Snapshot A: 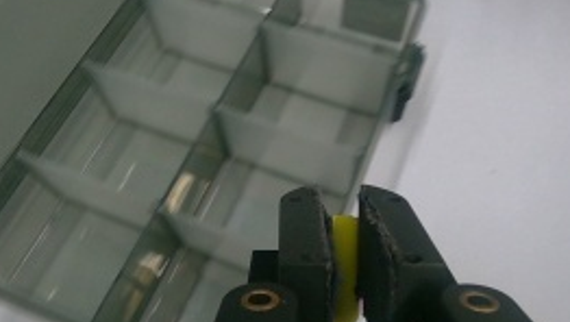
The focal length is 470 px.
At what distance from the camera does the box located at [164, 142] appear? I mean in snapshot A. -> The depth is 237 millimetres.
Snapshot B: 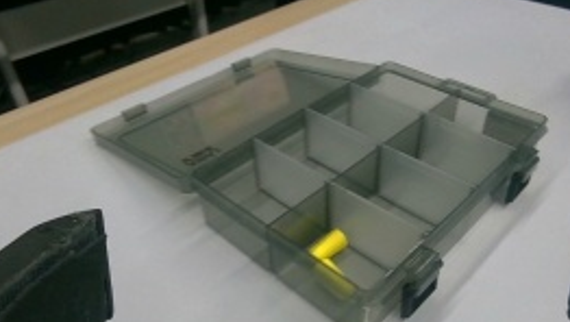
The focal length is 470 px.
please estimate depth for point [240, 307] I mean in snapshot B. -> The camera is 250 millimetres from point [240, 307].
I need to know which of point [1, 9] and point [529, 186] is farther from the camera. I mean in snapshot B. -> Point [1, 9] is farther.
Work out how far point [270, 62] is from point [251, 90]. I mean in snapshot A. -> I get 18 millimetres.
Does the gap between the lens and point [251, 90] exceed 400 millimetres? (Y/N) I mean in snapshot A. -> N
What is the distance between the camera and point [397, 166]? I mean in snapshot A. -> About 230 millimetres from the camera.
